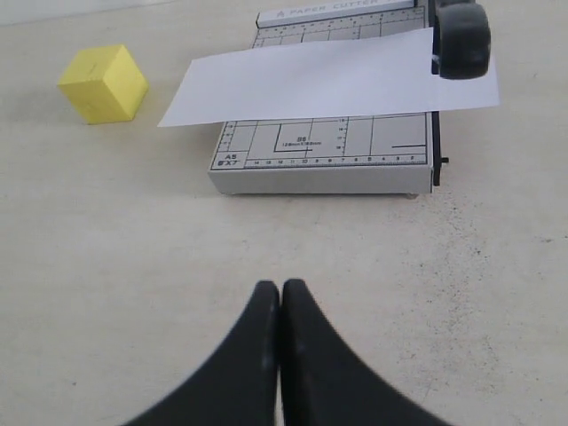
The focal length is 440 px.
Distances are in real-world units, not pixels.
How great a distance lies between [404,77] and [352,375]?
0.337m

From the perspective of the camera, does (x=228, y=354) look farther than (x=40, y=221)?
No

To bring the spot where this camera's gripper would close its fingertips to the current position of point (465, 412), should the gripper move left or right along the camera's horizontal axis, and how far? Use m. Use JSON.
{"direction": "right", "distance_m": 0.103}

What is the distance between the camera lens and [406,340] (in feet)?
0.918

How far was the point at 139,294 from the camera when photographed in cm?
35.4

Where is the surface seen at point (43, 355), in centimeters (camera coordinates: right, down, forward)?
(-18.6, 12.5, 34.2)

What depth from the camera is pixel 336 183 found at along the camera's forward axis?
0.344 metres

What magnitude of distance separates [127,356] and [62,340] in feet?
0.208

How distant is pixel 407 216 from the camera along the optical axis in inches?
13.12

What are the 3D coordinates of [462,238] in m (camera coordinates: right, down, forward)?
(0.128, 0.031, 0.311)

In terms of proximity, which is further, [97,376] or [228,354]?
[97,376]

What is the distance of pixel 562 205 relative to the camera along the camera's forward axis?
0.307 metres

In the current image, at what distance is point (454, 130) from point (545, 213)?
10.0 cm

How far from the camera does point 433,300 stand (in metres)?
0.291

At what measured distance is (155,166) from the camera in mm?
444

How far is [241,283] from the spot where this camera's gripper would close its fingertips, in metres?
0.221

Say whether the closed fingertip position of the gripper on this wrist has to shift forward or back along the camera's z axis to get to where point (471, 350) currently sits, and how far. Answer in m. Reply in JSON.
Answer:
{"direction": "forward", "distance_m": 0.146}

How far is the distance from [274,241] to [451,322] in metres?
0.141

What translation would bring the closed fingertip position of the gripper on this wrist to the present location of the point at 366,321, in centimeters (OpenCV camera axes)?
(5.6, 5.3, 17.3)

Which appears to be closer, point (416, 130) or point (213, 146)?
point (416, 130)

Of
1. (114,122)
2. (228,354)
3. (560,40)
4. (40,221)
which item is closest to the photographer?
(228,354)

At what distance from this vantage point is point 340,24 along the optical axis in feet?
1.462

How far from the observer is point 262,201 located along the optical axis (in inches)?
14.94

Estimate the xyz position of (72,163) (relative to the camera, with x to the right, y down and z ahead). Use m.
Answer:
(-0.230, -0.034, 0.483)

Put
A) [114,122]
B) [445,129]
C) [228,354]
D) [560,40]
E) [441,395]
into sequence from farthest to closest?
[114,122] > [560,40] > [445,129] > [441,395] > [228,354]

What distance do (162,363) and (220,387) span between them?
0.270 meters

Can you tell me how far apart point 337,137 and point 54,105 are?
40.6cm
